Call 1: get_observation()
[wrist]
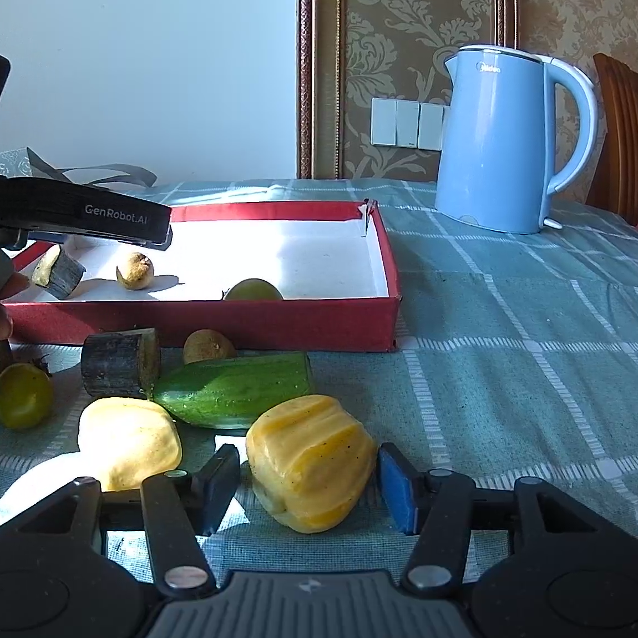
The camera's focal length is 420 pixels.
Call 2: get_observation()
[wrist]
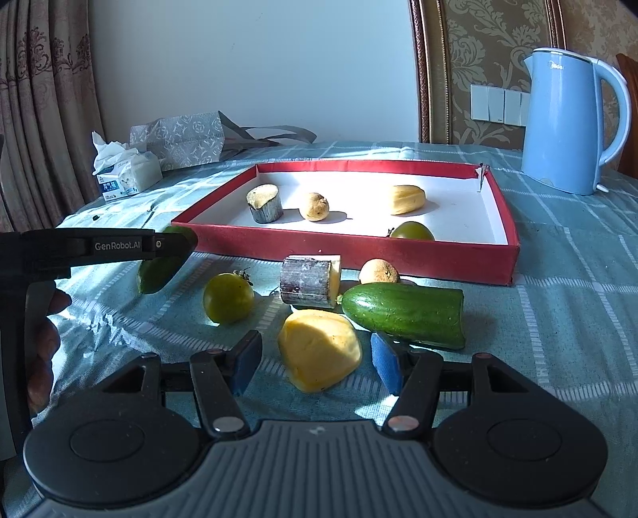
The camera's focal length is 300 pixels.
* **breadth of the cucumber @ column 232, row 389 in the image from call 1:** 31 millimetres
